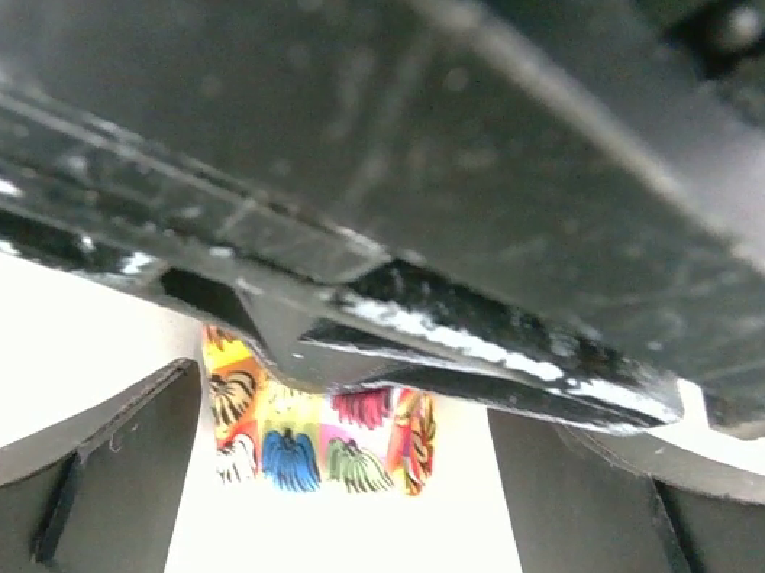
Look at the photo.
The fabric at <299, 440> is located 1 in from the end effector's fingertips.
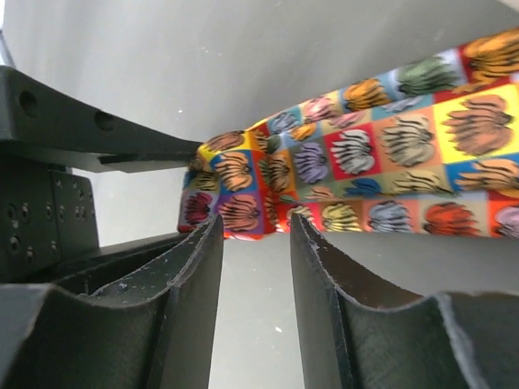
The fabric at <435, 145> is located 3 in from the end effector's fingertips.
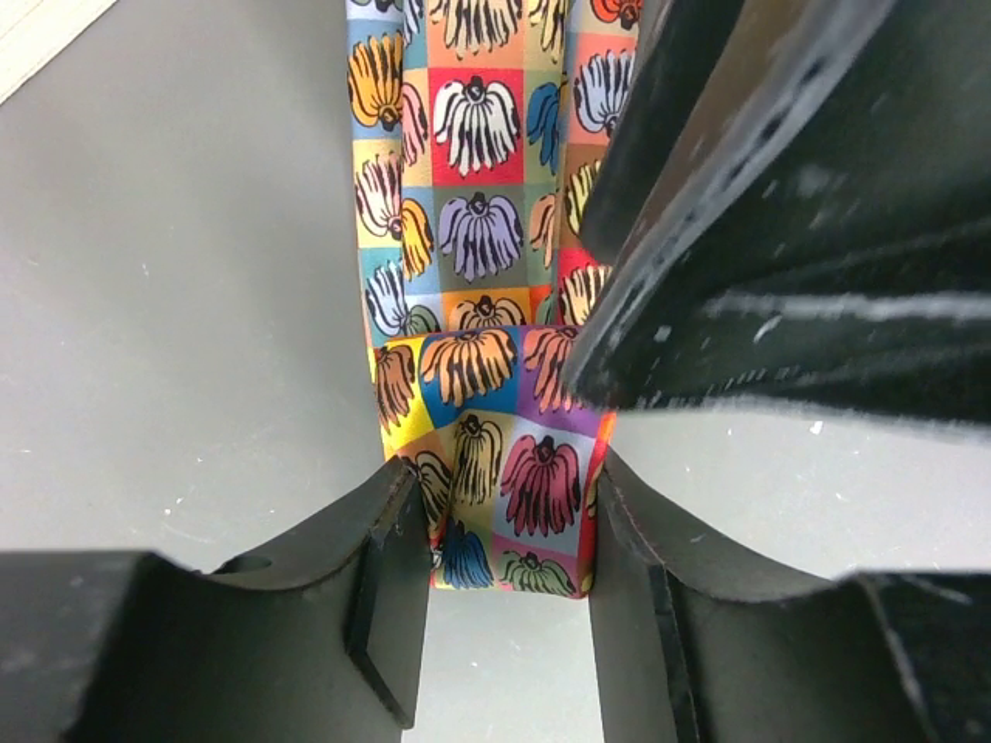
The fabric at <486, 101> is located 3 in from the end effector's fingertips.
